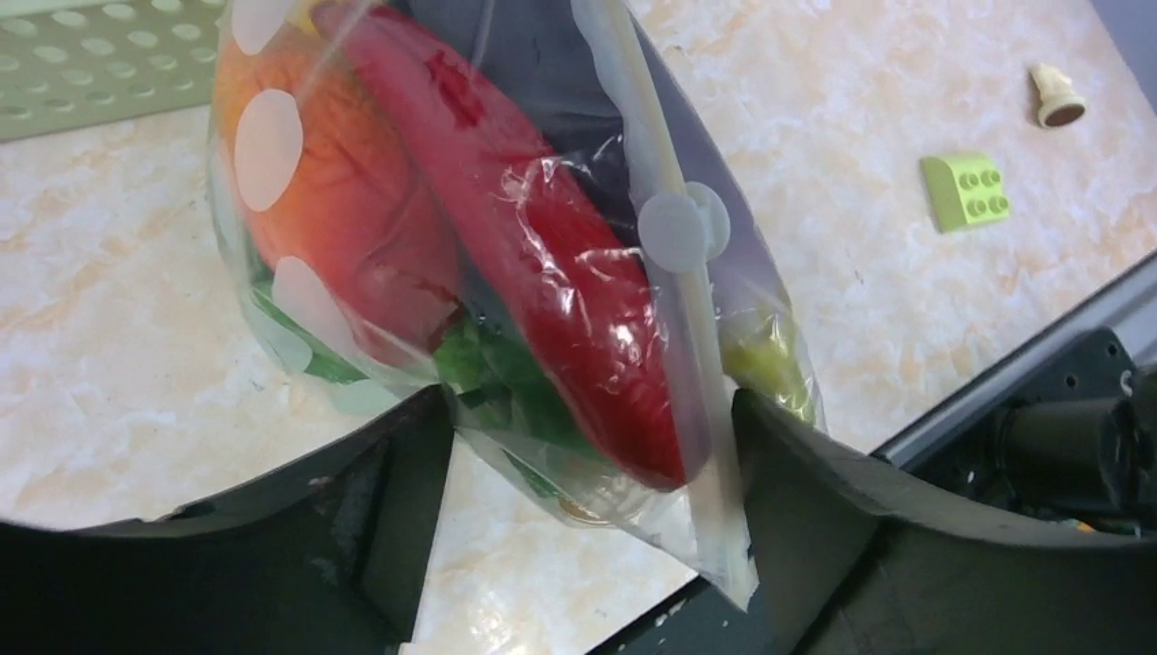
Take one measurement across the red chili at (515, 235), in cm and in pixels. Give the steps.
Actual size ≈ 2.5 cm
Opposite edges: (475, 262), (582, 192)
Size in the image = √((582 - 475)² + (262 - 192)²) = 128 px
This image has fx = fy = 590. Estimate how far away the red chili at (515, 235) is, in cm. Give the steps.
Distance from the camera = focal length × actual size / size in the image = 590 × 2.5 / 128 = 11.5 cm
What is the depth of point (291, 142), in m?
0.135
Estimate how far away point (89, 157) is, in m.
0.254
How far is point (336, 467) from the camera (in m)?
0.090
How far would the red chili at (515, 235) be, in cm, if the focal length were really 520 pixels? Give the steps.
Distance from the camera = focal length × actual size / size in the image = 520 × 2.5 / 128 = 10.2 cm
